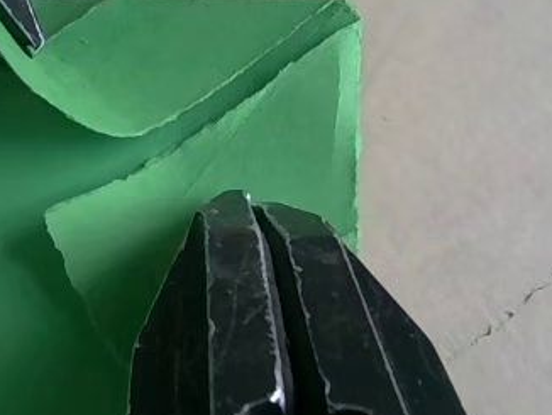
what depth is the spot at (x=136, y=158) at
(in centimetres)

It's about 11.1 centimetres away.

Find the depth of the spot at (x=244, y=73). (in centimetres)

Depth: 12.0 centimetres.

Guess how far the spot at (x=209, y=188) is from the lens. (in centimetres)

I'd say 11.0 centimetres.

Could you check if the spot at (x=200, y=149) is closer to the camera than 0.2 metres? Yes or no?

Yes.

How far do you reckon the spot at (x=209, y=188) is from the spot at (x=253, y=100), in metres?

I get 0.019 metres.

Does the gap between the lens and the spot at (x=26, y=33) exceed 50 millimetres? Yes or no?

Yes.

